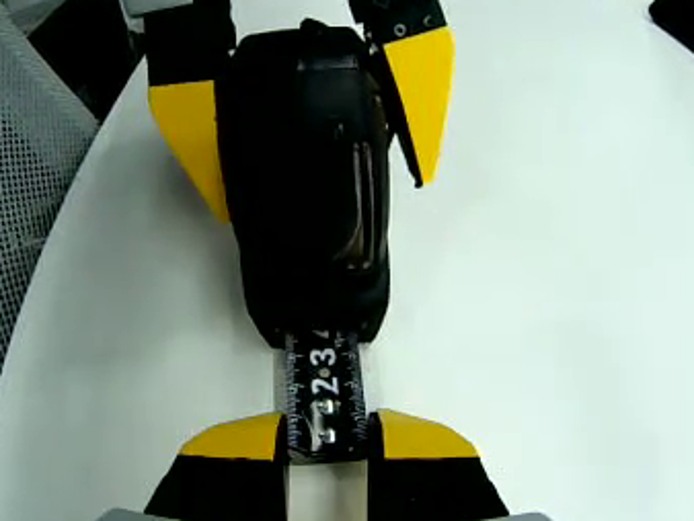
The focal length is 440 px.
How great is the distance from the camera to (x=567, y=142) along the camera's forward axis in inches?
8.43

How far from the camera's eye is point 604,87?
251 millimetres

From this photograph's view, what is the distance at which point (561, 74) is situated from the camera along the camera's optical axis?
0.257m

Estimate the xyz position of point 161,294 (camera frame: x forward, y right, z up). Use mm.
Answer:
(164, -74, -15)

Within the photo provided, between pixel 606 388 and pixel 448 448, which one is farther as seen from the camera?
pixel 606 388

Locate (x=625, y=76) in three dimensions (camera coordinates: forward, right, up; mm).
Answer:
(261, 215, 131)

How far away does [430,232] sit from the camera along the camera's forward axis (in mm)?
181

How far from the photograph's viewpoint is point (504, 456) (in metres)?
0.127

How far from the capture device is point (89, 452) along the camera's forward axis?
0.124 m

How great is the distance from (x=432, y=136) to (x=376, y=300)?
53mm

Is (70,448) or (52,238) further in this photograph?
(52,238)

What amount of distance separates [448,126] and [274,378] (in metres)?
0.158

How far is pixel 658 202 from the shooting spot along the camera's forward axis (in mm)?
188

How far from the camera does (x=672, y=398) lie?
130 mm

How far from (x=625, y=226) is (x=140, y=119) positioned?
0.276m

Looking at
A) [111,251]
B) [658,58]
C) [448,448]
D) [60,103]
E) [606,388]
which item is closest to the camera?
[448,448]

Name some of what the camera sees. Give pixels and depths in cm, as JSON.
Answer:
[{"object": "tape measure case", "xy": [306, 202], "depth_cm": 11.3}, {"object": "blade", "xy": [325, 398], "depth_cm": 12.5}]

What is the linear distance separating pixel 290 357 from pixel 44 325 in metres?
0.112
